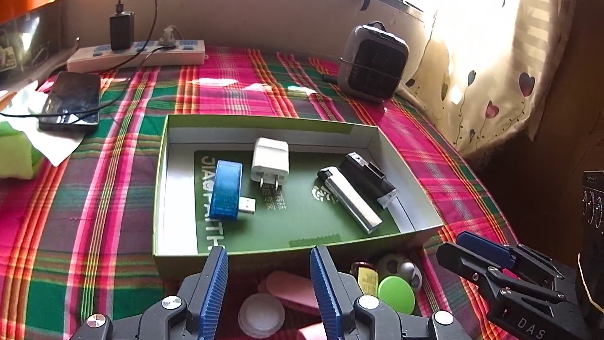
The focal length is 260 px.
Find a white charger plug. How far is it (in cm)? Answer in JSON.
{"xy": [270, 161], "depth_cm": 23.1}
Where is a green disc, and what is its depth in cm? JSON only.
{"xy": [396, 293], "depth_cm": 15.2}
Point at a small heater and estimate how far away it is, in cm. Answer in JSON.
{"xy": [373, 62], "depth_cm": 38.4}
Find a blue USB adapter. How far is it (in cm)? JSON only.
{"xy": [228, 190], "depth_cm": 20.2}
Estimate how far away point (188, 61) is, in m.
0.392
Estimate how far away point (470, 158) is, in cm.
54.2
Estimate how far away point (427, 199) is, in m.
0.222
